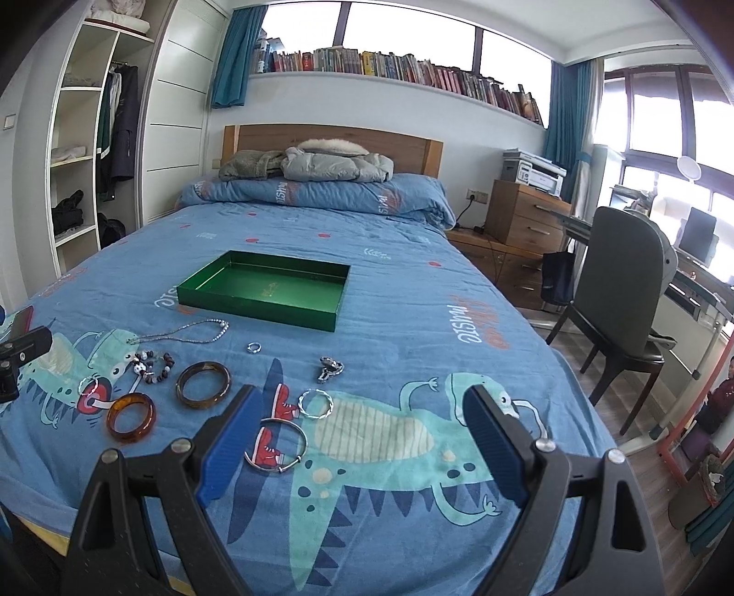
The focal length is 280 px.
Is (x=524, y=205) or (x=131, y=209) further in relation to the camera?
(x=524, y=205)

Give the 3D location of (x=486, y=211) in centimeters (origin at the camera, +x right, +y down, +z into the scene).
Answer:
(93.5, -74.5, 191.5)

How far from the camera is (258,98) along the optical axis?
151.4 centimetres

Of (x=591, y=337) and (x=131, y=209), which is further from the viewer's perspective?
(x=131, y=209)

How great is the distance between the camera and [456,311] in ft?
1.87

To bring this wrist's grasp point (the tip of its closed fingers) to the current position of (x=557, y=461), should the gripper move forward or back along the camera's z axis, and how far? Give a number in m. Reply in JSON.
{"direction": "back", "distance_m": 0.070}

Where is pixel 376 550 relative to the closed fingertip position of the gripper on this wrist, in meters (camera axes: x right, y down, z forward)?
(0.011, 0.173, 0.047)

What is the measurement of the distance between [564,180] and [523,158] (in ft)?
1.47

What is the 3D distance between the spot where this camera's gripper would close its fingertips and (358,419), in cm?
19.6

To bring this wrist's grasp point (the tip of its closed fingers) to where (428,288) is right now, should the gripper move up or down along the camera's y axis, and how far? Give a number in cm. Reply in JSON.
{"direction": "up", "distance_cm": 8.6}

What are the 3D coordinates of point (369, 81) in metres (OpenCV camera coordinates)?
(0.046, -1.581, 1.486)

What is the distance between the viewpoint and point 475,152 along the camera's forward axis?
1707mm

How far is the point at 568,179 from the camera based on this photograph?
5.009 feet

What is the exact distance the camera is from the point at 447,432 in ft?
0.97

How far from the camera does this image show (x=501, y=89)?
1450 mm

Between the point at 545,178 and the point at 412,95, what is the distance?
1.09 meters

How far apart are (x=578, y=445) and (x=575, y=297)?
88.1 cm

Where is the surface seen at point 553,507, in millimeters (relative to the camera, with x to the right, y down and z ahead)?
(47, 49, 44)

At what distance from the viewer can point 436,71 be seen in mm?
1429

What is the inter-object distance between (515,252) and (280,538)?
1.91m

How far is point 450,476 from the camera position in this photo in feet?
0.81

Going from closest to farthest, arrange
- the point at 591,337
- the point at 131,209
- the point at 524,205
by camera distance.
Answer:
the point at 591,337 < the point at 131,209 < the point at 524,205

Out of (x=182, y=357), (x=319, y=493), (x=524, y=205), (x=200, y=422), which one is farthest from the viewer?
(x=524, y=205)

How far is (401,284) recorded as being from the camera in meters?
0.66

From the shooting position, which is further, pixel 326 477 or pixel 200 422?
pixel 200 422

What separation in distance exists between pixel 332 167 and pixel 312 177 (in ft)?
0.39

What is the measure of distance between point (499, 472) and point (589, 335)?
107.3 cm
